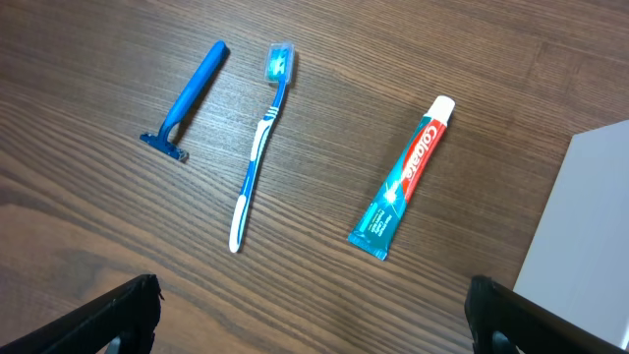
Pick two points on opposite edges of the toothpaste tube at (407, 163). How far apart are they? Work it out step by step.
Real size ≈ 14.3 cm
Edge pixels: (365, 249), (442, 95)
Size in the image = √((442 − 365)² + (249 − 95)²) = 172 px
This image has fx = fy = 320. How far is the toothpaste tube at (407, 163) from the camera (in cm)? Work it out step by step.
Distance from the camera = focal length × real size ÷ size in the image = 320 × 14.3 ÷ 172 = 26.6 cm
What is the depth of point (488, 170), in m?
0.27
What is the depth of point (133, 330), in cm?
8.2
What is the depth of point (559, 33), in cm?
28.3
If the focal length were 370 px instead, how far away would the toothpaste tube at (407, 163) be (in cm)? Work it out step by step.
Distance from the camera = focal length × real size ÷ size in the image = 370 × 14.3 ÷ 172 = 30.8 cm
